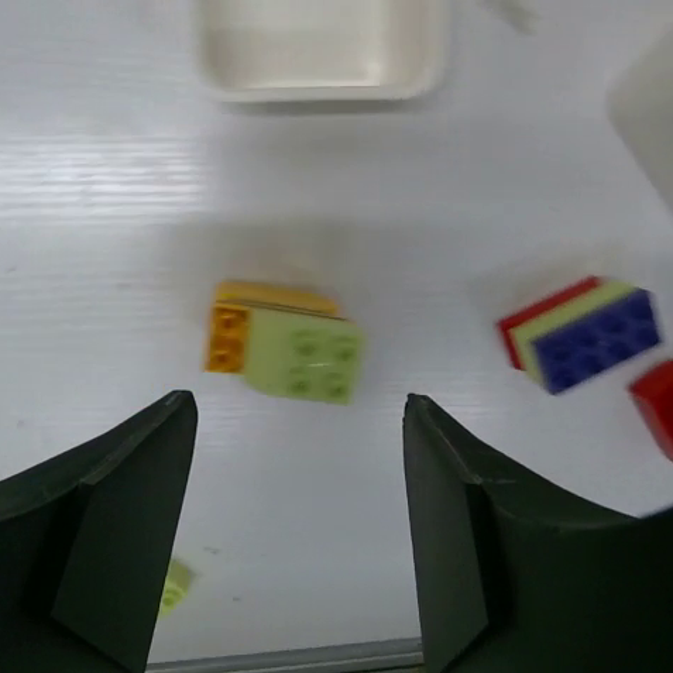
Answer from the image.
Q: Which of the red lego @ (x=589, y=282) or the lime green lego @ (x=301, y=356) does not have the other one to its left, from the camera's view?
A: The lime green lego.
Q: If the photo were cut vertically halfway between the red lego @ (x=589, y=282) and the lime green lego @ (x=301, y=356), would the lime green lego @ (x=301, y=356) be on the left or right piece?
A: Left.
